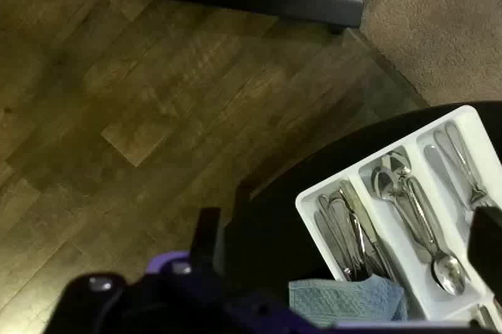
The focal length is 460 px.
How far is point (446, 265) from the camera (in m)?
0.619
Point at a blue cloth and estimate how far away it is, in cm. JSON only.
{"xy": [329, 301], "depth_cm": 62.7}
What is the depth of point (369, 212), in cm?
60.9
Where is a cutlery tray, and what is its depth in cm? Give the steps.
Position in the image: (434, 305)
Edge pixels: (381, 149), (469, 319)
Size in pixels = sqrt((469 - 381)^2 + (319 - 149)^2) = 191 px
True size ≈ 26.4 cm
Depth = focal length * true size / size in pixels = 460 * 26.4 / 191 = 63.6 cm
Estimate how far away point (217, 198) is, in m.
1.390
